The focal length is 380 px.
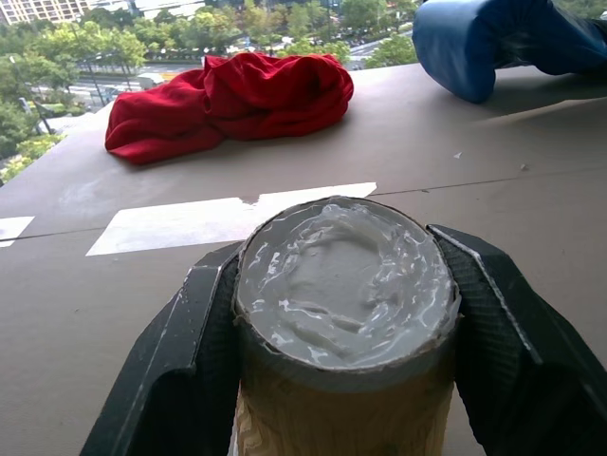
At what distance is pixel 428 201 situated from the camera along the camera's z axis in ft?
0.864

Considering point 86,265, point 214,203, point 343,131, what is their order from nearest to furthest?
point 86,265 → point 214,203 → point 343,131

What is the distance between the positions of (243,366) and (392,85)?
52.9 cm

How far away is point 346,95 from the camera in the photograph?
0.406 metres

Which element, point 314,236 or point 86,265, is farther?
point 86,265

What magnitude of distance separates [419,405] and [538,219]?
20.5 cm

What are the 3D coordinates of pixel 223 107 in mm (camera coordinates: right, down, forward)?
(-80, -124, 373)

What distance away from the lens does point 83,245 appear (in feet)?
0.910

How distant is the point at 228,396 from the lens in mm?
72

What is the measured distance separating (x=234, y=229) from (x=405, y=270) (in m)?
0.203

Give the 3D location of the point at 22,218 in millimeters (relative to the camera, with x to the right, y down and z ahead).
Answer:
(-251, -11, 329)

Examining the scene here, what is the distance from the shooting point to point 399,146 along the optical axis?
0.356 m

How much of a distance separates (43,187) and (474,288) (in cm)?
44.1

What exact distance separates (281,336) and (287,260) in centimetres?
2.0

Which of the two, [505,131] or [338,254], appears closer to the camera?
[338,254]

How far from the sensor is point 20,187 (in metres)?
0.391

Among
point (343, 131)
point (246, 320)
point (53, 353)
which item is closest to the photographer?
point (246, 320)

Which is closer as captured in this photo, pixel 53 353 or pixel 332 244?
pixel 332 244

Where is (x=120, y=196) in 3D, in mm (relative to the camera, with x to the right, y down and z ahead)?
(-169, -33, 344)

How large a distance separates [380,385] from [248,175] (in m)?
0.299

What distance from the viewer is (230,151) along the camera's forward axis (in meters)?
0.398

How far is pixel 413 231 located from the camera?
0.288 ft

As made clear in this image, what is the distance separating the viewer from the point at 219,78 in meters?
0.373
